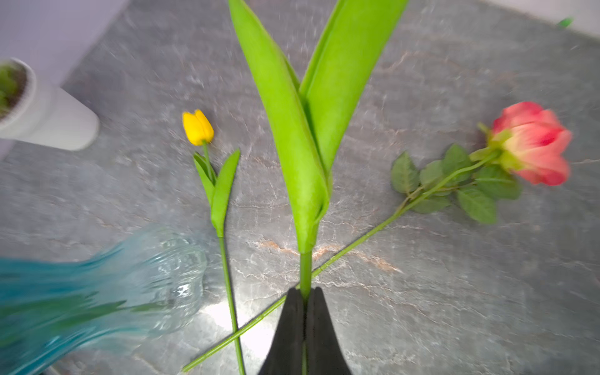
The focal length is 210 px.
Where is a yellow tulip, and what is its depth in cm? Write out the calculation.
Pixel: (197, 127)
Edges: (185, 131), (209, 123)
Size in pixels = sqrt((209 - 185)**2 + (131 - 123)**2) = 25 px
Physical size ~ 3.3 cm
Depth = focal length * physical size / size in pixels = 210 * 3.3 / 25 = 27.7 cm
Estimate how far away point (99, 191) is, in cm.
30.5
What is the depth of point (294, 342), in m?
0.064
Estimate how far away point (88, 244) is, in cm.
28.9
